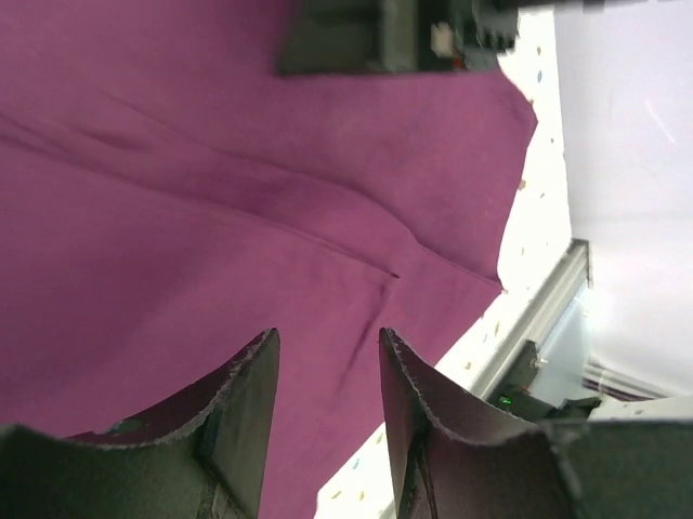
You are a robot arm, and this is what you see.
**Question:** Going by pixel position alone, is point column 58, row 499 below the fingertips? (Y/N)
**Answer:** Y.

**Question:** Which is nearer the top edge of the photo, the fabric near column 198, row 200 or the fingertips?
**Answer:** The fabric near column 198, row 200.

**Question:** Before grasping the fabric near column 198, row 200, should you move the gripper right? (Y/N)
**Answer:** N.

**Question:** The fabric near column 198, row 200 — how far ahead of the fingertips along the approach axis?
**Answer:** Approximately 6.8 centimeters.

